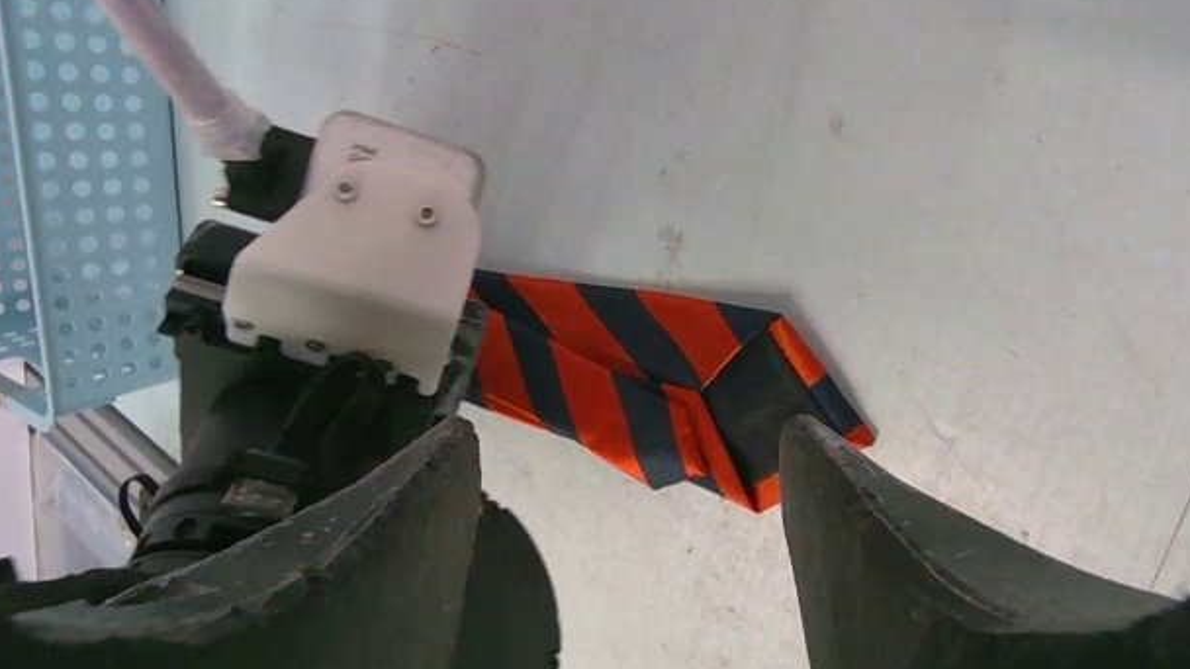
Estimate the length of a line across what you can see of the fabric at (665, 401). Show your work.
Physical span ≈ 6.9 cm
Opposite edges: (650, 486), (685, 297)
Span in pixels = sqrt((685 - 650)^2 + (486 - 297)^2) = 192 px
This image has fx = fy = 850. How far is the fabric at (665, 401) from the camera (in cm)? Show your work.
Depth = focal length * physical span / span in pixels = 850 * 6.9 / 192 = 30.5 cm
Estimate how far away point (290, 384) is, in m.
0.237
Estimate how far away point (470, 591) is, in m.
0.164
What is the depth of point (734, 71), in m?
0.270
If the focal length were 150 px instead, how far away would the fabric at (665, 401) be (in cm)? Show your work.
Depth = focal length * physical span / span in pixels = 150 * 6.9 / 192 = 5.4 cm
